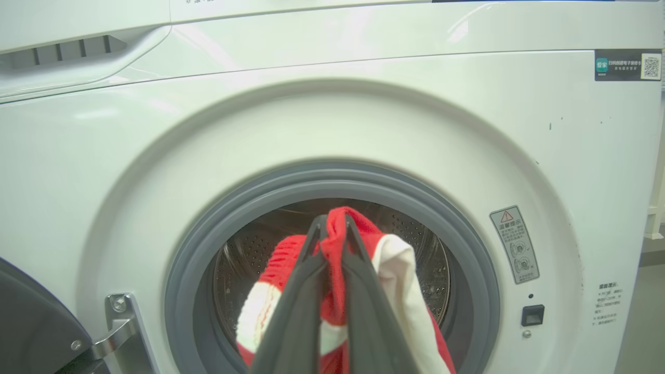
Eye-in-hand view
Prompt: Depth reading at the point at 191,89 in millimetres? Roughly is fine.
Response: 192 millimeters

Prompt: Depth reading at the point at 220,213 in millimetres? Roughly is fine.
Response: 229 millimeters

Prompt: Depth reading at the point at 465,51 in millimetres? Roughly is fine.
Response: 184 millimeters

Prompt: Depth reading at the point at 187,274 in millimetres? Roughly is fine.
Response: 242 millimeters

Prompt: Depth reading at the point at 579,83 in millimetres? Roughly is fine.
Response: 188 millimeters

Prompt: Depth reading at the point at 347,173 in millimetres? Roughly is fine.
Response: 221 millimeters

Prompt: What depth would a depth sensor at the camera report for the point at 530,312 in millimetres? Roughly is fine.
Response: 252 millimeters

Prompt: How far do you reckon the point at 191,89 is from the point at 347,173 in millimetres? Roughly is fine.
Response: 141 millimeters

